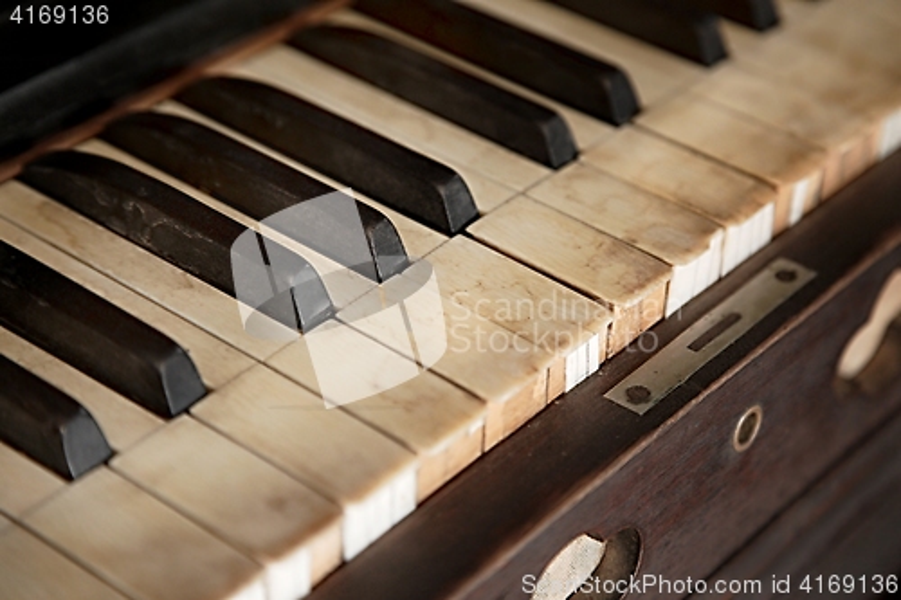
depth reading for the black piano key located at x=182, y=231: 50.1 cm
